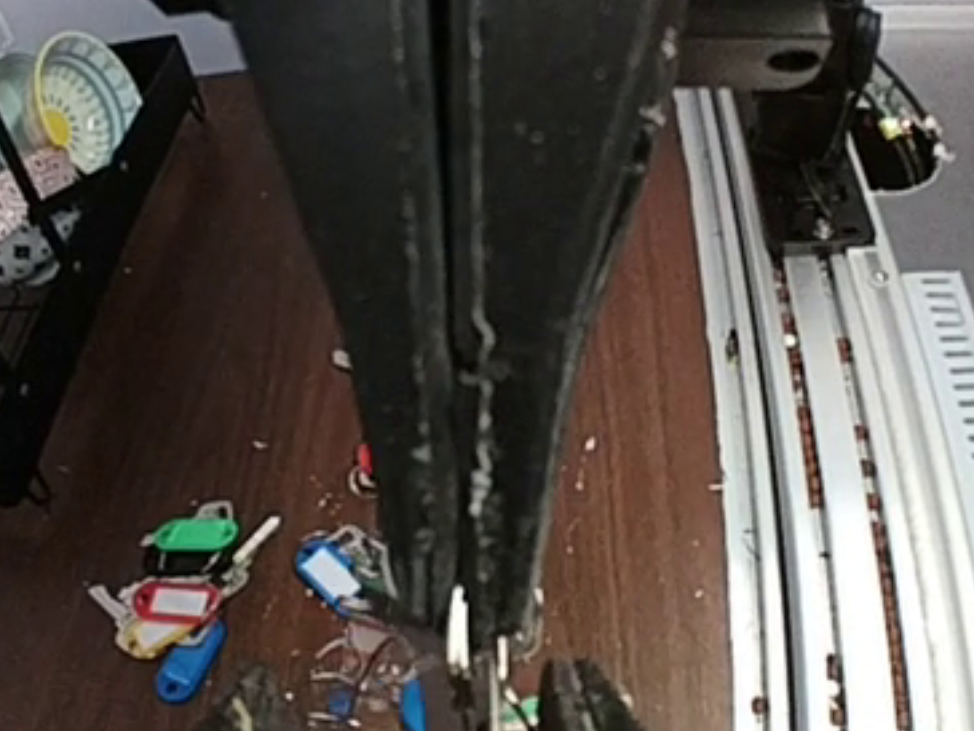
Along the viewing direction, how far away is the green tag near (188,531) in mm? Leave out the unit.
443

How far should the hand move laterally to line up with the green tag near (188,531) in mm? Leave out the unit. Positive means right.
-120

